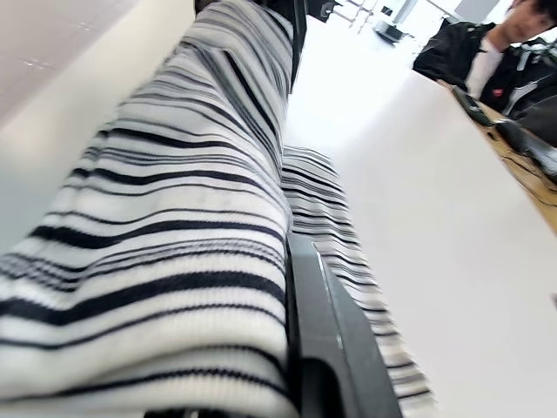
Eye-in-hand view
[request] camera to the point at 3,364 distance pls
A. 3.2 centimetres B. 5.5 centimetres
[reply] B.
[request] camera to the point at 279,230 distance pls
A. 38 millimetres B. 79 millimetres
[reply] B.
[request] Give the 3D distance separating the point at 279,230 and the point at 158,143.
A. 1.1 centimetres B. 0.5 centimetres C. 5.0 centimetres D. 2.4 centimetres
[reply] C.
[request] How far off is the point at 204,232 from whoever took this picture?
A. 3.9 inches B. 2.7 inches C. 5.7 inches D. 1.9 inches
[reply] B.
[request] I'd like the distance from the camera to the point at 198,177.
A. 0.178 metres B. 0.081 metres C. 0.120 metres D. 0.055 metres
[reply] B.
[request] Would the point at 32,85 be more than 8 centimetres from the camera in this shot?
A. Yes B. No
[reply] A.
